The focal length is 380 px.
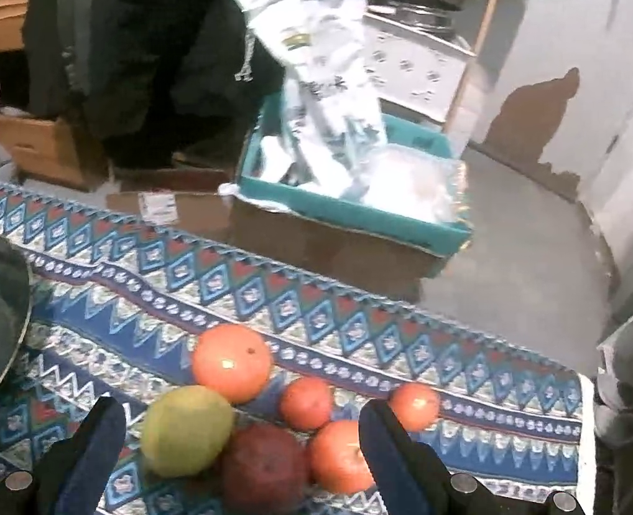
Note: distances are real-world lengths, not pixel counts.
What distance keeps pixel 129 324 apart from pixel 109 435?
254 millimetres

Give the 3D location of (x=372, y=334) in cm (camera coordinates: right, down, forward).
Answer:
(5.6, 7.3, 36.9)

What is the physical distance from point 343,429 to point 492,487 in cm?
18.9

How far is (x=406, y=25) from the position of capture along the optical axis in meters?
0.690

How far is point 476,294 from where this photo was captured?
0.991m

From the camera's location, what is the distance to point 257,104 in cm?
62.2

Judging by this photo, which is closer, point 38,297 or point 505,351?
point 38,297

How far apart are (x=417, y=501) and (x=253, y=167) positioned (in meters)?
0.551

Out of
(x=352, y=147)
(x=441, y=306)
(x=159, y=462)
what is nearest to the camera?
(x=159, y=462)

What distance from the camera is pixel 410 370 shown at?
14.31 inches

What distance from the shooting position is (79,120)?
734mm

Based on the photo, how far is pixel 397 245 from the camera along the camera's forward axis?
574 millimetres

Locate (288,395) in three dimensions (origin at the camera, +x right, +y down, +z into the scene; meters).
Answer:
(-0.020, 0.110, 0.295)

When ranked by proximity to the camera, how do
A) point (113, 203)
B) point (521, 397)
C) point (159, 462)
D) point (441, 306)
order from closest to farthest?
point (159, 462), point (521, 397), point (113, 203), point (441, 306)

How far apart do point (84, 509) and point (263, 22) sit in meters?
0.535

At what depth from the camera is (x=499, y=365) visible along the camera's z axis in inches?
14.90

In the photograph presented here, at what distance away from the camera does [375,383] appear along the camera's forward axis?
35.1cm

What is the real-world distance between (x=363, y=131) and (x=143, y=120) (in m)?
0.373

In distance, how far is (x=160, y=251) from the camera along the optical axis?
363 mm

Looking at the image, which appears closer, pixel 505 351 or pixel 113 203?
pixel 505 351

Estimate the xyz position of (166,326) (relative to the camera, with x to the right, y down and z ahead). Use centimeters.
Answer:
(-13.6, 6.2, 32.8)

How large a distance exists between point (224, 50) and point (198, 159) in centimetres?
36.5
